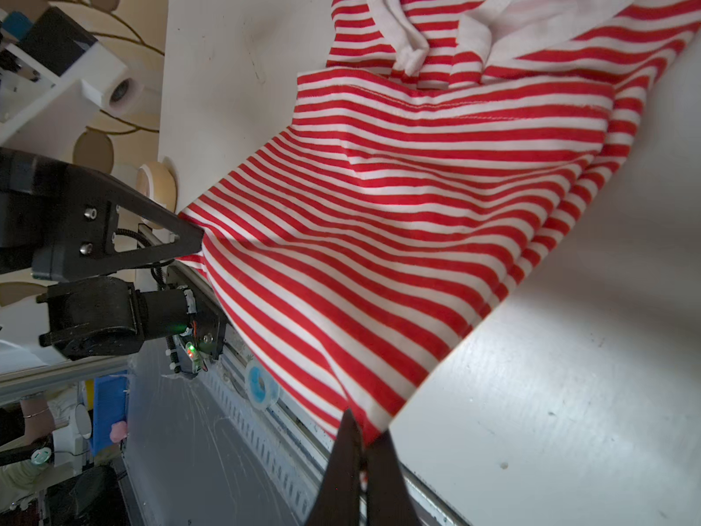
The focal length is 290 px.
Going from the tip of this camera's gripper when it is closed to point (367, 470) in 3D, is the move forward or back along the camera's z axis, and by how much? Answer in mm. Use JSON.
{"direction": "back", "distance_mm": 22}

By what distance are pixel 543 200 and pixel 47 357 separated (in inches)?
19.19

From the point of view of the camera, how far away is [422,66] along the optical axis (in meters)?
0.193

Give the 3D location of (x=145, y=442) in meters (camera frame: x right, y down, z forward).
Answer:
(-0.465, 0.378, 0.680)

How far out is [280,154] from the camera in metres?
0.259

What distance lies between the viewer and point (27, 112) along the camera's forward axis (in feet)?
0.611

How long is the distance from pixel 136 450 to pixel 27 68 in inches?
33.24

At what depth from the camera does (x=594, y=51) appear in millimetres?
134

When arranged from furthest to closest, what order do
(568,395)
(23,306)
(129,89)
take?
(23,306)
(129,89)
(568,395)

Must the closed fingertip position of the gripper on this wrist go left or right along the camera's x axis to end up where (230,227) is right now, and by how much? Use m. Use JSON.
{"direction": "left", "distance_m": 0.093}

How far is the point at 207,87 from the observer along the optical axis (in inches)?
17.24

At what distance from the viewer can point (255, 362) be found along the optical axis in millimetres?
337

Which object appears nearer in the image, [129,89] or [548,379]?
[548,379]

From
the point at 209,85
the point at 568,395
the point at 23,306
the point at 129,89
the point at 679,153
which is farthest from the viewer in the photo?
the point at 209,85

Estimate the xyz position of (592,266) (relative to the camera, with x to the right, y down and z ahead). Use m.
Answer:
(0.120, 0.002, 0.144)

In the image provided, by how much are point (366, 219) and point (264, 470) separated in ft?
1.034

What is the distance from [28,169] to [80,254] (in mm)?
55

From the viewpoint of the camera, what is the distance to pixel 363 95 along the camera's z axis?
210mm

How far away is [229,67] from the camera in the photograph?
1.270 feet

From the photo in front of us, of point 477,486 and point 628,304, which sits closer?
point 628,304

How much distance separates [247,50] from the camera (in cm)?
35.3

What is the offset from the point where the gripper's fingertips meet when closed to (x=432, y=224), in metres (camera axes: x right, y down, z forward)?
(0.042, -0.069, 0.064)

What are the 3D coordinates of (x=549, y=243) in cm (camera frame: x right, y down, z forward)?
(9.0, -0.8, 13.1)

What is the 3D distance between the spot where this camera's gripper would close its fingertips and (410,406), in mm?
133

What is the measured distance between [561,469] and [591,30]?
20.5 cm

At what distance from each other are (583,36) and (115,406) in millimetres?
1054

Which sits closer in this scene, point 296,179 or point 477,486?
point 477,486
